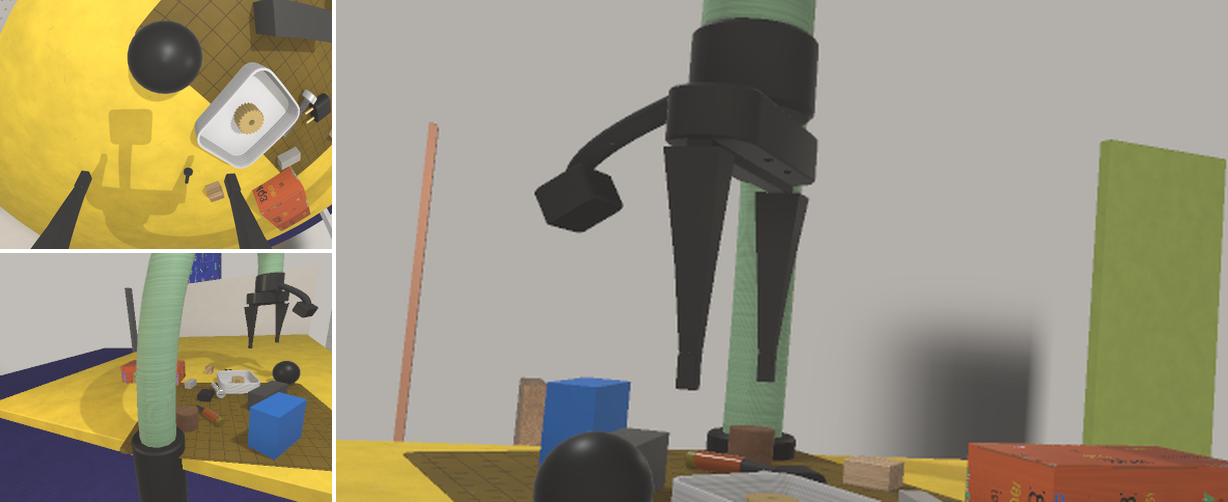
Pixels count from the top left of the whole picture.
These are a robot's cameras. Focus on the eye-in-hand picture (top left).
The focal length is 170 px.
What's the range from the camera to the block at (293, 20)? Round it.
0.11 metres
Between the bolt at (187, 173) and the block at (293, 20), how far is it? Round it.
0.24 metres
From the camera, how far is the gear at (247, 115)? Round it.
0.18 metres
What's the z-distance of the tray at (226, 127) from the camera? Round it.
0.22 metres
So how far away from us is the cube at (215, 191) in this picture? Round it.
0.26 metres
